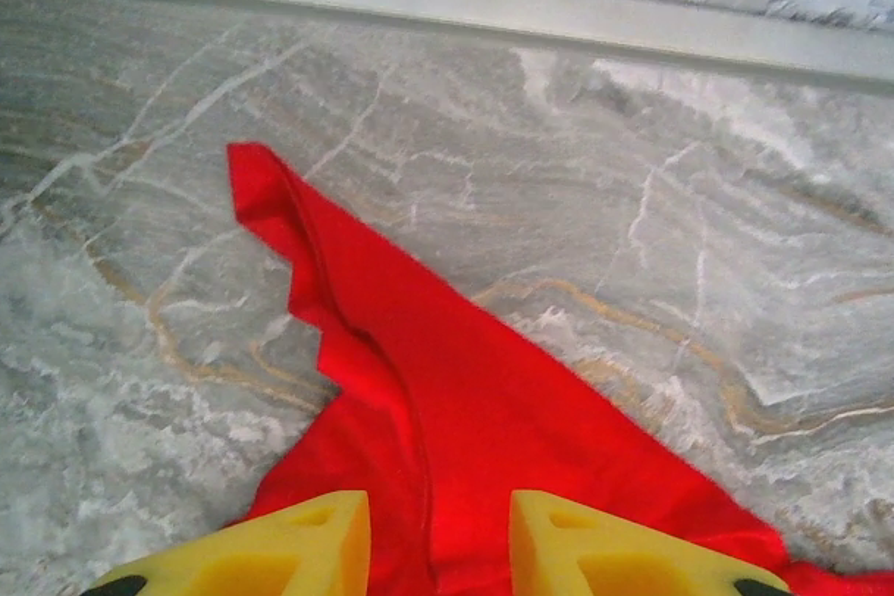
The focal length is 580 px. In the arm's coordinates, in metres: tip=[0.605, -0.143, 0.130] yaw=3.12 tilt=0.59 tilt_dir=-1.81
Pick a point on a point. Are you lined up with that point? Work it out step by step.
Point: at (270, 188)
Where the gripper would land: (397, 451)
Gap right in the picture ≈ -0.043 m
Gap up in the picture ≈ 0.086 m
Picture right, in the arm's axes = (cos(yaw), sin(yaw)) = (cos(3.12), sin(3.12)) = (-1.000, 0.022)
Picture up, in the arm's axes = (-sin(yaw), cos(yaw)) = (-0.022, -1.000)
Move = gap right · picture right + gap up · picture up = -0.043 · (-1.000, 0.022) + 0.086 · (-0.022, -1.000) = (0.041, -0.087) m
Target = tip + move = (0.605, -0.143) + (0.041, -0.087) = (0.646, -0.230) m
Length of the move = √(0.041² + (-0.087)²) = 0.096 m
Lined up (within 0.02 m)? 0.096 ≥ 0.02, so no
